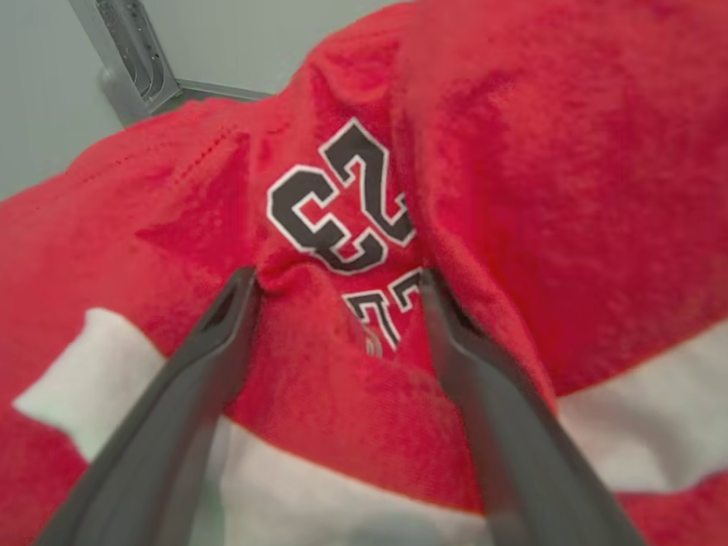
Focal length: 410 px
Seen from the camera, of the surface at x=63, y=35 and the surface at x=316, y=5 the further one is the surface at x=316, y=5.
Between the surface at x=67, y=129 and the surface at x=226, y=78, the one that comes first in depth is the surface at x=67, y=129.
The Euclidean distance from the surface at x=24, y=164 to the surface at x=63, y=35 measures 6.2 inches.
The camera depth at the surface at x=222, y=40 is 27.1 inches.
Looking through the camera, the surface at x=152, y=54 is about 29.9 inches away.
